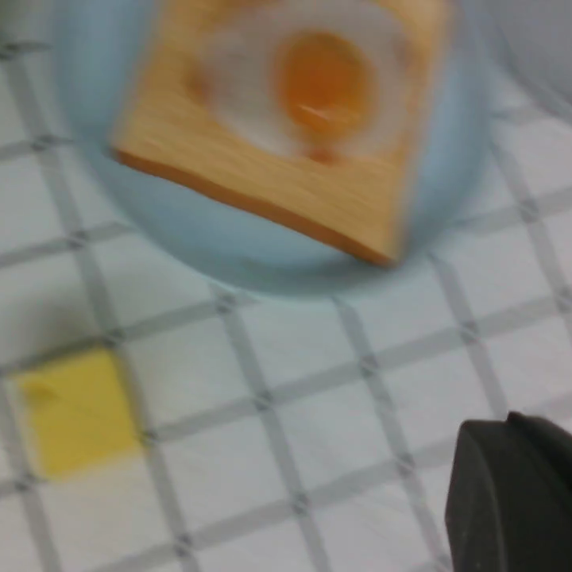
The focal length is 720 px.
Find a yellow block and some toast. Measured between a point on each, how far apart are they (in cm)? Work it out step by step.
Yellow block: pixel (81, 430), depth ≈ 24.9 cm
Toast: pixel (338, 201), depth ≈ 28.9 cm
Offset in the image plane ≈ 12.8 cm
Depth offset = 28.9 - 24.9 = 4.0 cm
Distance = √(offset in the image plane² + depth offset²) = √(12.8² + 4.0²) = 13.4 cm
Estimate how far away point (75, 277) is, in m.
0.298
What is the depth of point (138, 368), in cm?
29.4
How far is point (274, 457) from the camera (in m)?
0.295
